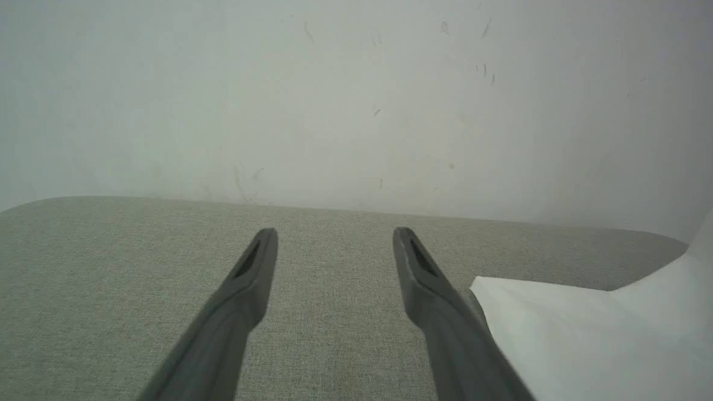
**In this picture, how far from the camera is pixel (x=156, y=177)? No need to be exact. Tell me briefly.**
Measured from the camera, pixel (x=156, y=177) is 54cm away.

**What is the direct line distance between pixel (x=670, y=244) and pixel (x=467, y=328)? No need to be exact. Tell me briefly.**
From pixel (x=670, y=244) to pixel (x=467, y=328) it is 63cm.

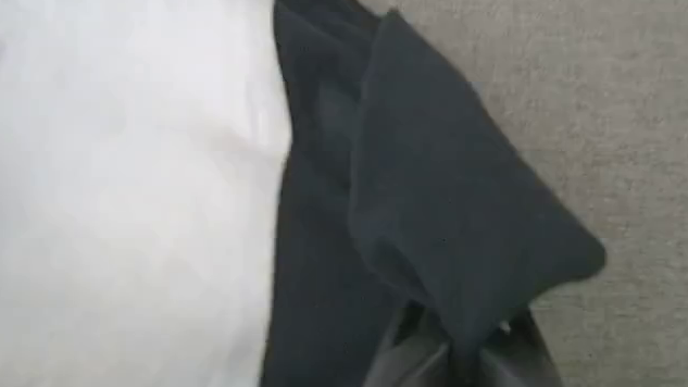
**In this picture, how far from the camera is pixel (x=60, y=232)? No need to be exact. Tell me briefly.**
Measured from the camera, pixel (x=60, y=232) is 19cm away.

**What is the direct line distance between pixel (x=162, y=245) and pixel (x=629, y=311)? No need to be exact. Tell me briefly.**
From pixel (x=162, y=245) to pixel (x=629, y=311) it is 14cm.

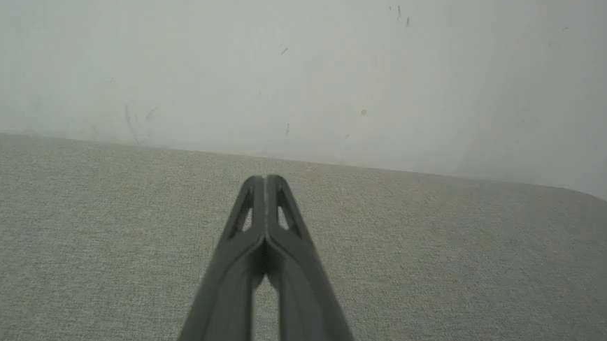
**In this picture, how far from the camera is pixel (x=102, y=270)? No need to be exact. Tell me briefly.**
Measured from the camera, pixel (x=102, y=270) is 24cm away.

**What is the direct line distance between pixel (x=102, y=270) and pixel (x=259, y=54)? No need to be exact. Tell me briefly.**
From pixel (x=102, y=270) to pixel (x=259, y=54) it is 39cm.

